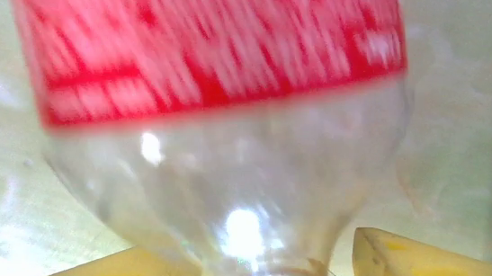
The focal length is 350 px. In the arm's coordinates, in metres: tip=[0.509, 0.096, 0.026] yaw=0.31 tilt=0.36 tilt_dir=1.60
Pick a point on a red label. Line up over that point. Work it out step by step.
Red label: pixel (161, 4)
Spot straight below the gripper: (271, 230)
Offset right in the picture ≈ -0.028 m
Offset up in the picture ≈ 0.065 m
Picture right, in the arm's axes = (cos(yaw), sin(yaw)) = (cos(0.31), sin(0.31)) = (0.952, 0.305)
Picture up, in the arm's axes = (-sin(yaw), cos(yaw)) = (-0.305, 0.952)
Move = offset right × picture right + offset up × picture up = -0.028 × (0.952, 0.305) + 0.065 × (-0.305, 0.952) = (-0.046, 0.053) m
Goal = tip + move = (0.509, 0.096) + (-0.046, 0.053) = (0.463, 0.149) m
Length of the move = √((-0.046)² + 0.053²) = 0.070 m
Lined up to begin with (within 0.02 m)? 0.070 ≥ 0.02, so no
